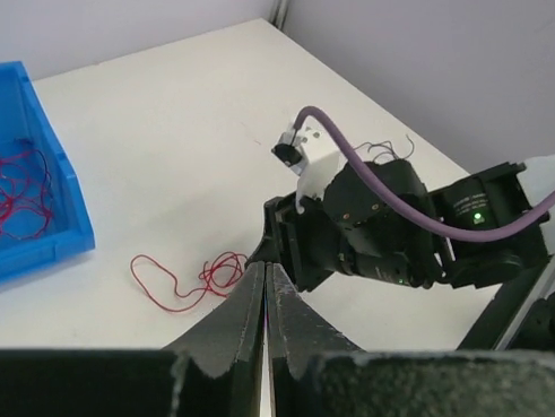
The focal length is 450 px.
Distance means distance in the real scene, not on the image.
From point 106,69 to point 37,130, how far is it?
0.27m

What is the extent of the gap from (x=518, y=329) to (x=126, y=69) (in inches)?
28.60

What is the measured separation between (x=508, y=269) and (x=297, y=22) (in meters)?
0.82

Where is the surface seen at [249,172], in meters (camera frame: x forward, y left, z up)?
(0.671, 0.043, 0.054)

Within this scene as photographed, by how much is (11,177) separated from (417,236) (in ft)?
1.64

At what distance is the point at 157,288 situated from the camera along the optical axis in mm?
511

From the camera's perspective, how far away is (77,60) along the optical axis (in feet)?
2.35

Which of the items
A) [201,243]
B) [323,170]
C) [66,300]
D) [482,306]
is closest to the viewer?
[323,170]

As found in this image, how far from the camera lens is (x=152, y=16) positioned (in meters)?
0.77

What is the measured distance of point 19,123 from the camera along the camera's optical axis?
0.58m

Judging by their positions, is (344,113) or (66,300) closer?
(66,300)

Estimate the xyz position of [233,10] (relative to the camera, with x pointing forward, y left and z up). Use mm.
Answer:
(905, 90, 400)

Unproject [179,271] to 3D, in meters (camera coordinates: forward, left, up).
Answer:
(0.532, 0.119, -0.077)

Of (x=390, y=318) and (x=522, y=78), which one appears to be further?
(x=522, y=78)

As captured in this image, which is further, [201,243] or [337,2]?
[337,2]

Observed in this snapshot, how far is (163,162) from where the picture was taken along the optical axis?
641 mm

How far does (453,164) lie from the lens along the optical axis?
2.673ft

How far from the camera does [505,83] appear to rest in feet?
2.47

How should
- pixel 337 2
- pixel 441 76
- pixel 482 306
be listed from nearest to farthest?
pixel 482 306, pixel 441 76, pixel 337 2

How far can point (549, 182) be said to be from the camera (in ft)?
1.06

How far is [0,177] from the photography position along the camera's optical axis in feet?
1.81

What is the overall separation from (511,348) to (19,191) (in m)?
0.66

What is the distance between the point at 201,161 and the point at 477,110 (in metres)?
0.50
